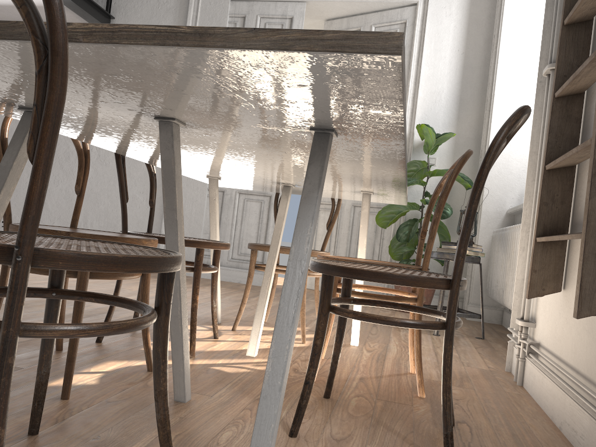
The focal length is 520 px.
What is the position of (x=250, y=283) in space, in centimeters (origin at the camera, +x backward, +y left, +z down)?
(-264, 24, 28)

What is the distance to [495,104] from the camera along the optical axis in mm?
4283

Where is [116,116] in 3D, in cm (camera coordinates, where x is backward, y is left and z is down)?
(-126, 44, -27)

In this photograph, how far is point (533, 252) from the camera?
6.02 feet

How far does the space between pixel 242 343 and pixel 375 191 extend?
0.91 m

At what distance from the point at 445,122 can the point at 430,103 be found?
0.23 m

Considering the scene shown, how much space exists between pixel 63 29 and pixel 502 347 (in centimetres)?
303

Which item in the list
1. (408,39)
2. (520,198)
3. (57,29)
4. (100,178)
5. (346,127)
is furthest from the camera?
(100,178)

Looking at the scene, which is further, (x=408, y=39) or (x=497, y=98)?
(x=408, y=39)

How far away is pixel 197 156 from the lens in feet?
5.92

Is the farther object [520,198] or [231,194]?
[231,194]

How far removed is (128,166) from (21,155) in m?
4.28

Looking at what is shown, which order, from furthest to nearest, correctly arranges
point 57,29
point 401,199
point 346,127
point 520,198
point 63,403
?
point 520,198
point 401,199
point 63,403
point 346,127
point 57,29

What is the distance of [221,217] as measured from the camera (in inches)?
203

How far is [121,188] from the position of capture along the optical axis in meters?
2.06

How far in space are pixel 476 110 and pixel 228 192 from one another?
246 centimetres

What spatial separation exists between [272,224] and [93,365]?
3.37 m

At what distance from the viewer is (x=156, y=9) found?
17.6 feet

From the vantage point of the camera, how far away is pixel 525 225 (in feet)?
7.96

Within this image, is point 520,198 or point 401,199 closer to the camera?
point 401,199

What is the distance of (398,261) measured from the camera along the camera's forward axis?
4.61 metres

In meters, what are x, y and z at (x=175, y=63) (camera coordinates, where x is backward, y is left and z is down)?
(-0.79, 0.19, -0.25)

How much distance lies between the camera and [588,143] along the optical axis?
139 centimetres
